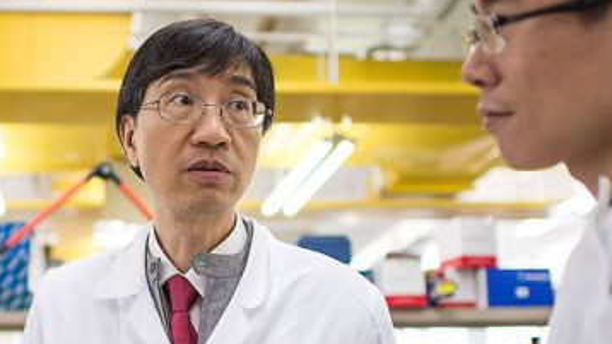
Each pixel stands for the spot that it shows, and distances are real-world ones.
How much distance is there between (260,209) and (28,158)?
5.41 feet

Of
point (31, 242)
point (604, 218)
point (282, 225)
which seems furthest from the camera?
point (282, 225)

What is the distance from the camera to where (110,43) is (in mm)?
5154

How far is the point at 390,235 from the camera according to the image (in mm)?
11187

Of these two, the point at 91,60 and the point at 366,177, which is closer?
the point at 91,60

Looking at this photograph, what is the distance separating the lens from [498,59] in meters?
1.15

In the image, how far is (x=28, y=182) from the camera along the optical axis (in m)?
7.18

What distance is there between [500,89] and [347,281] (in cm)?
67

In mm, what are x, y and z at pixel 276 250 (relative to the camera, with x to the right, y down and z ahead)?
(-56, 145, 1833)

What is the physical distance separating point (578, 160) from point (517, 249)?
10.7m

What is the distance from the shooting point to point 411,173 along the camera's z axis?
7317 millimetres

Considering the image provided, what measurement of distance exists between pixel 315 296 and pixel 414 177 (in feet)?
18.8

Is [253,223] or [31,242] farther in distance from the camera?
[31,242]

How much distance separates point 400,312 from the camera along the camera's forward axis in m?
4.33

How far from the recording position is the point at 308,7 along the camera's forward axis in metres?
5.52

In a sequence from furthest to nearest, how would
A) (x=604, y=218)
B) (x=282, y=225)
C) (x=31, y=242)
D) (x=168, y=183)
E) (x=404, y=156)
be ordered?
(x=282, y=225)
(x=404, y=156)
(x=31, y=242)
(x=168, y=183)
(x=604, y=218)

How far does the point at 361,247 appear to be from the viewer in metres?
11.8

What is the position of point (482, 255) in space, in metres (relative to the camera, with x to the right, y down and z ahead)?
(0.75, 0.36, 4.45)

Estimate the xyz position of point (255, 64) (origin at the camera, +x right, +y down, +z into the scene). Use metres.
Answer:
(-0.09, -0.19, 1.80)

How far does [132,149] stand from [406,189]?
5.69 m

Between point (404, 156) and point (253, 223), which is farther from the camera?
point (404, 156)

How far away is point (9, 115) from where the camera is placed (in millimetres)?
4977

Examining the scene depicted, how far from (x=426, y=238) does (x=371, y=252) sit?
2971 millimetres
